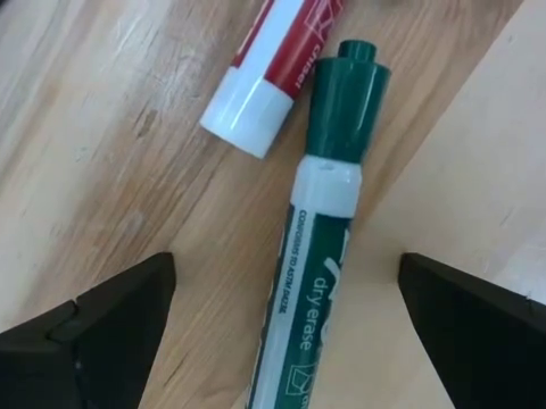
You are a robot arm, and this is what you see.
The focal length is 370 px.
Rotate this picture by 180°. Which side is the green cap at column 350, row 78 on relative to the white cap at column 245, row 115, right or left?
=> left
After a 90-degree clockwise rotation of the image, is the white cap at column 245, row 115 positioned below or above the green cap at column 350, row 78?
=> above
